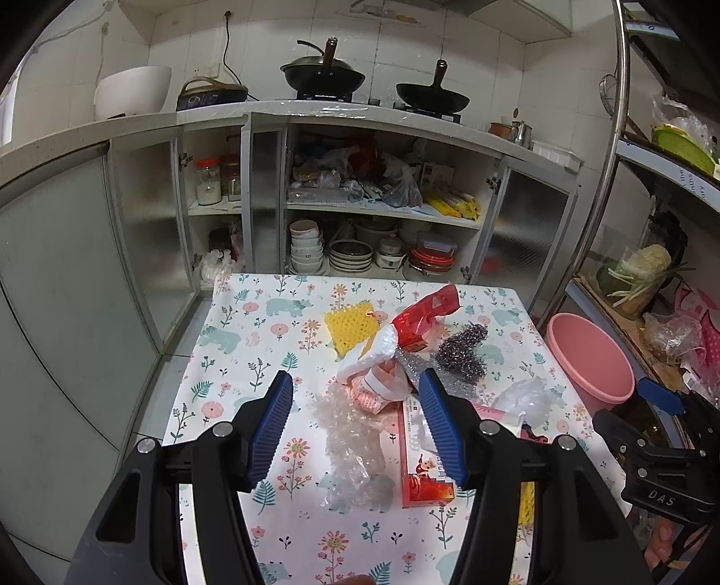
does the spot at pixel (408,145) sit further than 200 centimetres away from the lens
no
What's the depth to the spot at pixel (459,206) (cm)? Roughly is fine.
104 centimetres
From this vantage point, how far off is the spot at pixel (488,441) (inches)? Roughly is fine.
3 inches
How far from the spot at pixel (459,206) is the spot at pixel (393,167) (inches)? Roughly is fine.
12 inches
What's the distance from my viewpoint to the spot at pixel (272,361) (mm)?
300 millimetres
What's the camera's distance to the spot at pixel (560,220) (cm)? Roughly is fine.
59 centimetres
